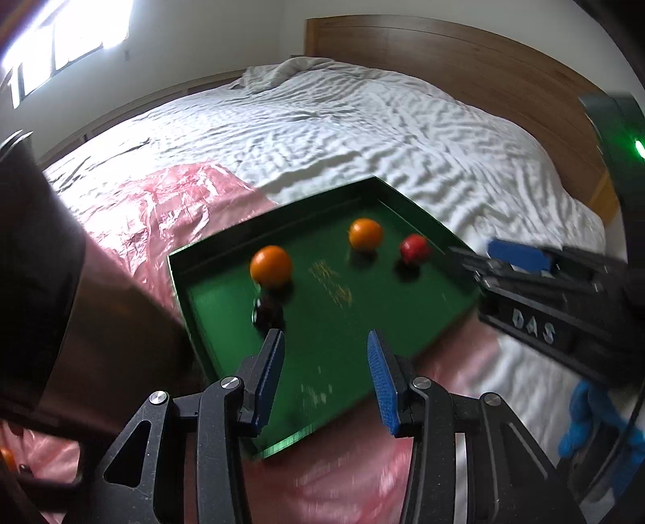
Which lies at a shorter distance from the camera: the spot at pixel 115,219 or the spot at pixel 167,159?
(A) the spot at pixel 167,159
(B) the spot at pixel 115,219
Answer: (B) the spot at pixel 115,219
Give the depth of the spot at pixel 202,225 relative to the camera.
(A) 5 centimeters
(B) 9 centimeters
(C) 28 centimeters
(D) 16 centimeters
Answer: (C) 28 centimeters
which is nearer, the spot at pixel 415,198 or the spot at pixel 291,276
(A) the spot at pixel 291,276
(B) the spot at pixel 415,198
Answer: (A) the spot at pixel 291,276
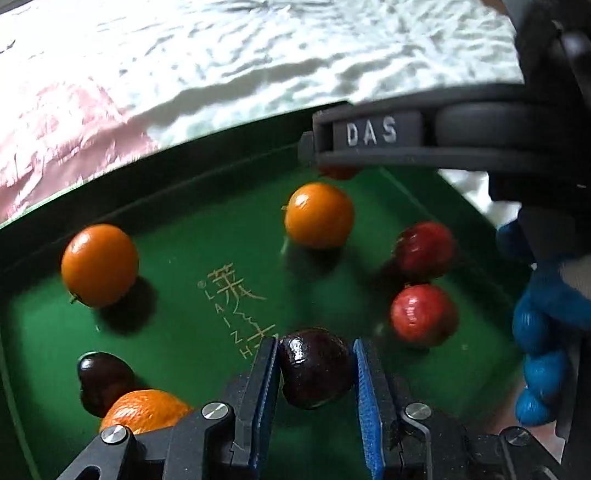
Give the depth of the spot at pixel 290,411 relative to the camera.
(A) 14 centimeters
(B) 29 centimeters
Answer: (A) 14 centimeters
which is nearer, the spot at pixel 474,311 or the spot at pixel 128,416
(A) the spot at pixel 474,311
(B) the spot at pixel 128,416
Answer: (B) the spot at pixel 128,416
